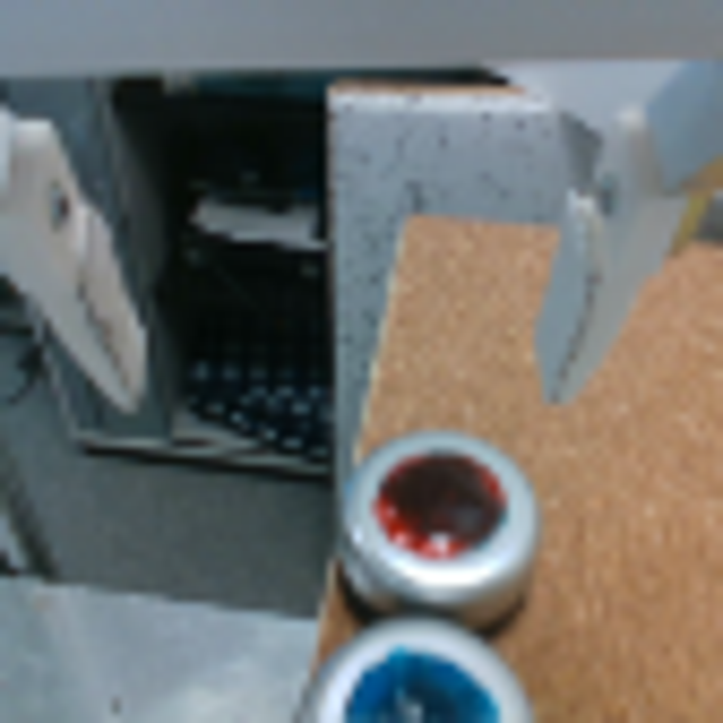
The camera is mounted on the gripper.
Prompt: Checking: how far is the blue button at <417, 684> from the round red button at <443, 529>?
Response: 5.2 centimetres.

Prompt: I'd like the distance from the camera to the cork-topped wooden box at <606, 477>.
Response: 35.7 centimetres.

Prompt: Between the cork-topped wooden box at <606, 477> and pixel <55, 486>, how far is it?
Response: 180.2 centimetres.

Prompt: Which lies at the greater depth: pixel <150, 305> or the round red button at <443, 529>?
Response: Pixel <150, 305>.

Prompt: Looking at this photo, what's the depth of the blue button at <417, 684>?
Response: 25.5 centimetres.

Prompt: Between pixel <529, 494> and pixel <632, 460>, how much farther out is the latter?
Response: 5.7 centimetres.

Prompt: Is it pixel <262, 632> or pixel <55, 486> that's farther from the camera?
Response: Pixel <55, 486>.

